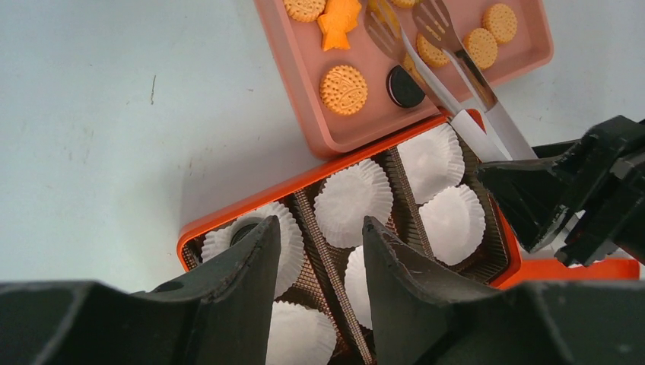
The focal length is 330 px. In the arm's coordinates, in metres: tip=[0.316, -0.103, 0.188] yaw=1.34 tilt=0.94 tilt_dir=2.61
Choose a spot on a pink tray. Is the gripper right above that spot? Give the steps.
Pink tray: at (337, 133)
Going straight down, the gripper lands at: (263, 207)
Offset right in the picture: about 0.080 m
Offset up in the picture: about 0.069 m
Picture right, in the arm's axes = (cos(yaw), sin(yaw)) = (cos(1.34), sin(1.34)) = (0.229, 0.973)
Picture up, in the arm's axes = (-sin(yaw), cos(yaw)) = (-0.973, 0.229)
Move = offset right * picture right + offset up * picture up = 0.080 * (0.229, 0.973) + 0.069 * (-0.973, 0.229) = (-0.049, 0.094) m
Goal = tip + move = (0.316, -0.103) + (-0.049, 0.094) = (0.267, -0.009) m
Distance to move = sqrt((-0.049)^2 + 0.094^2) = 0.106 m
Lined up (within 0.02 m)? 0.106 >= 0.02, so no
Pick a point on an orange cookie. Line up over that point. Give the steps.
Orange cookie: at (343, 85)
Going straight down, the gripper lands at: (263, 207)
Offset right in the picture: about 0.081 m
Offset up in the picture: about 0.114 m
Picture right, in the arm's axes = (cos(yaw), sin(yaw)) = (cos(1.34), sin(1.34)) = (0.229, 0.973)
Picture up, in the arm's axes = (-sin(yaw), cos(yaw)) = (-0.973, 0.229)
Move = offset right * picture right + offset up * picture up = 0.081 * (0.229, 0.973) + 0.114 * (-0.973, 0.229) = (-0.092, 0.105) m
Goal = tip + move = (0.316, -0.103) + (-0.092, 0.105) = (0.224, 0.002) m
Distance to move = sqrt((-0.092)^2 + 0.105^2) = 0.140 m
Already lined up (within 0.02 m)? 0.140 >= 0.02, so no
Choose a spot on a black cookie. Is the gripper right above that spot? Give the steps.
Black cookie: at (406, 94)
Going straight down, the gripper lands at: (263, 207)
Offset right in the picture: about 0.155 m
Offset up in the picture: about 0.111 m
Picture right, in the arm's axes = (cos(yaw), sin(yaw)) = (cos(1.34), sin(1.34)) = (0.229, 0.973)
Picture up, in the arm's axes = (-sin(yaw), cos(yaw)) = (-0.973, 0.229)
Move = offset right * picture right + offset up * picture up = 0.155 * (0.229, 0.973) + 0.111 * (-0.973, 0.229) = (-0.073, 0.176) m
Goal = tip + move = (0.316, -0.103) + (-0.073, 0.176) = (0.243, 0.073) m
Distance to move = sqrt((-0.073)^2 + 0.176^2) = 0.191 m
Lined up (within 0.02 m)? 0.191 >= 0.02, so no
